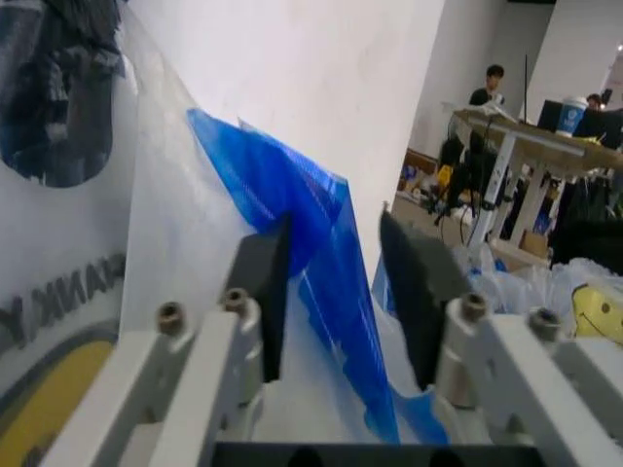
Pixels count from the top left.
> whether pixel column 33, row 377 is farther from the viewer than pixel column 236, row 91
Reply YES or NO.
NO
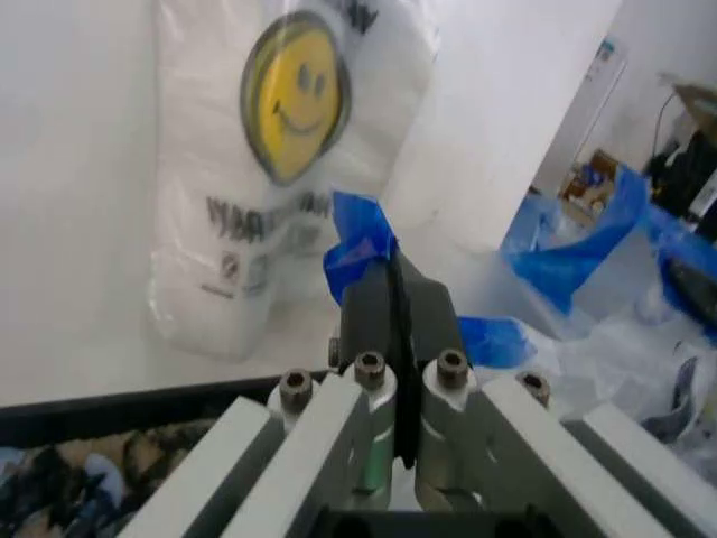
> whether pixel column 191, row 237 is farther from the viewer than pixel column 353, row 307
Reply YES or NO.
YES
